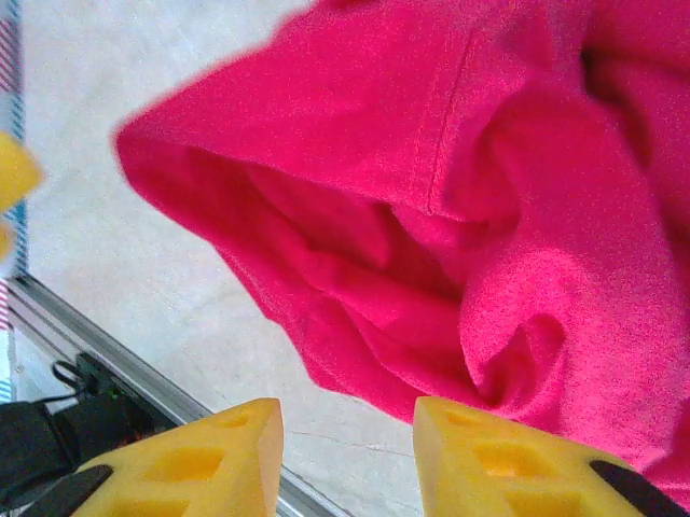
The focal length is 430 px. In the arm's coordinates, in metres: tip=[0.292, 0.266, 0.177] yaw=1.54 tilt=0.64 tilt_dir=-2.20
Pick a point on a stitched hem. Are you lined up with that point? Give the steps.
Stitched hem: pixel (442, 129)
Where the gripper would land if lowered straight down: (448, 336)
Offset right in the image ≈ 0.004 m
Offset up in the image ≈ 0.069 m
Image right, in the arm's axes = (cos(yaw), sin(yaw)) = (cos(1.54), sin(1.54)) = (0.031, 1.000)
Image up, in the arm's axes = (-sin(yaw), cos(yaw)) = (-1.000, 0.031)
Move = offset right * image right + offset up * image up = 0.004 * (0.031, 1.000) + 0.069 * (-1.000, 0.031) = (-0.069, 0.006) m
Goal = tip + move = (0.292, 0.266) + (-0.069, 0.006) = (0.223, 0.272) m
Distance to move = sqrt((-0.069)^2 + 0.006^2) = 0.069 m
Lined up (within 0.02 m)? 0.069 >= 0.02, so no
